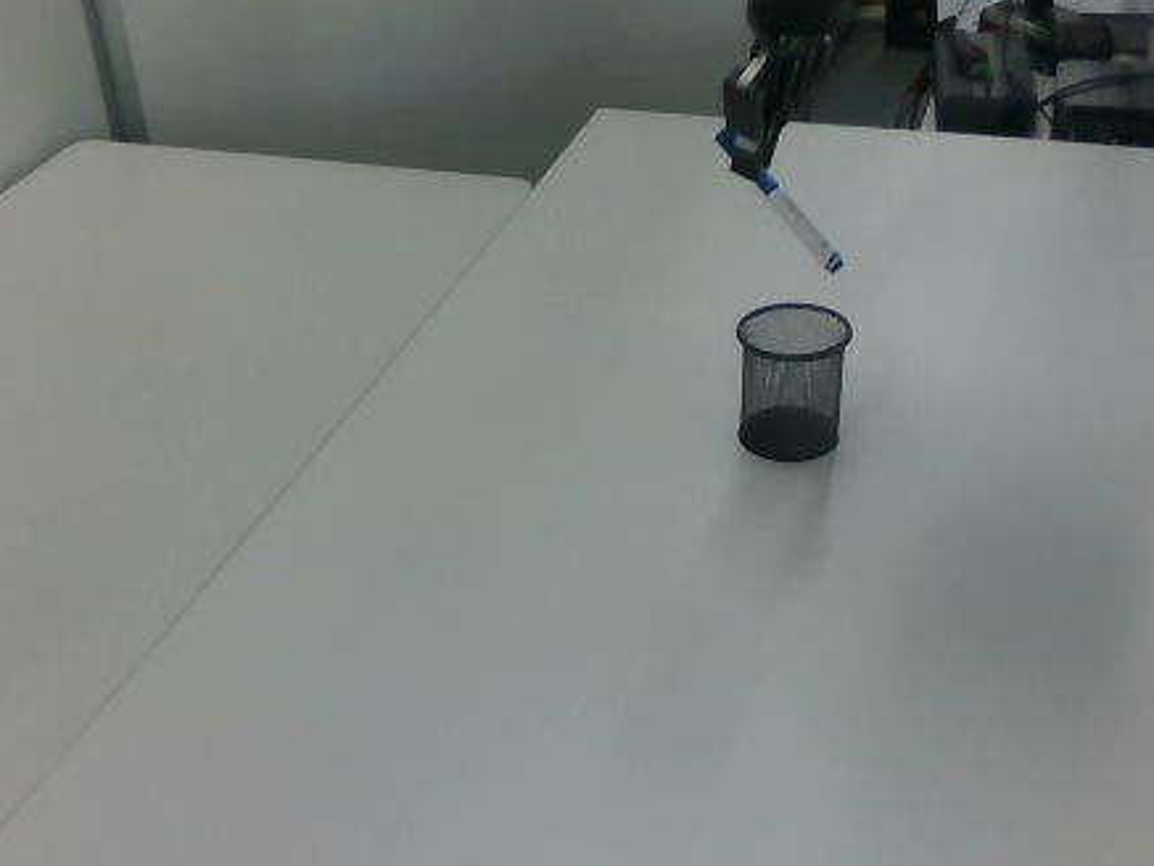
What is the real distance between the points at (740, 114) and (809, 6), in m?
0.092
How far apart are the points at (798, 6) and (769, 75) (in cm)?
5.5
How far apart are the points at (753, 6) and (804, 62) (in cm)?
6.7
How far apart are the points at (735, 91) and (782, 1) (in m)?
0.070
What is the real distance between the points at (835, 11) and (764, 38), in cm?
5.3
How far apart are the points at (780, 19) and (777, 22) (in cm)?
0.3
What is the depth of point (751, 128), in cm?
120.4
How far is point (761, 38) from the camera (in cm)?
117.3
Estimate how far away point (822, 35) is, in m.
1.164
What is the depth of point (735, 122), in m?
1.223
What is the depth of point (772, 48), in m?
1.172
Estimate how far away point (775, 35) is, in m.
1.166
